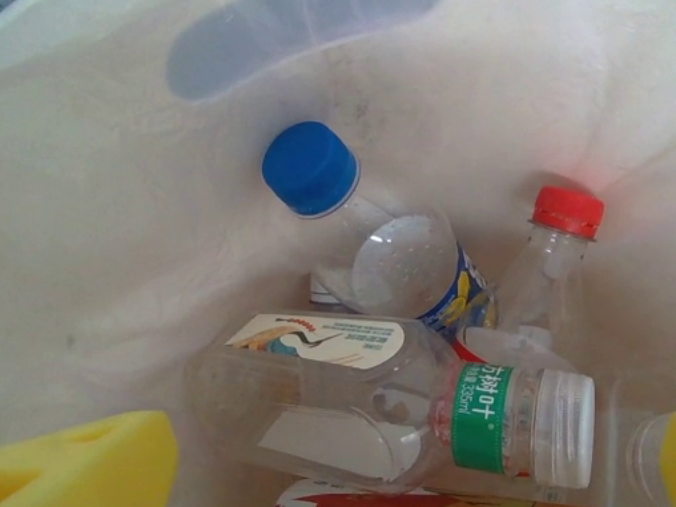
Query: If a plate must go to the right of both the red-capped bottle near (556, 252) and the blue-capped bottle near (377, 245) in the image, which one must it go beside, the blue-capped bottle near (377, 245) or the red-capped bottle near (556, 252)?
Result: the red-capped bottle
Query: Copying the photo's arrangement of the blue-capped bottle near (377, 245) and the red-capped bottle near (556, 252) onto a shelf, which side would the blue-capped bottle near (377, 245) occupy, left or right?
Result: left
